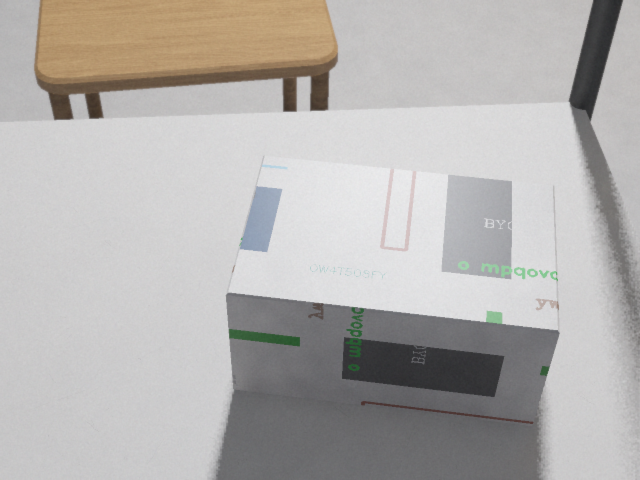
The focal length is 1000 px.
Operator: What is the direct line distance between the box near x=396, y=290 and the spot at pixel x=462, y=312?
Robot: Between the box near x=396, y=290 and the spot at pixel x=462, y=312, the distance is 0.025m.
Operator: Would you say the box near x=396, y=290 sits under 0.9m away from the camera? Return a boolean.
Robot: true
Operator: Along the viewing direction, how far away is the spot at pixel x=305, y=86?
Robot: The spot at pixel x=305, y=86 lies at roughly 2.149m from the camera.
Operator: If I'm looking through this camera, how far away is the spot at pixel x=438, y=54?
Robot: From the lens, the spot at pixel x=438, y=54 is about 2.237m away.
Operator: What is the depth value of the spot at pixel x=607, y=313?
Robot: From where the picture was taken, the spot at pixel x=607, y=313 is about 0.435m away.
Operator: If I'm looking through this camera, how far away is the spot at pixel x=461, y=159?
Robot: Measured from the camera, the spot at pixel x=461, y=159 is 0.505m away.
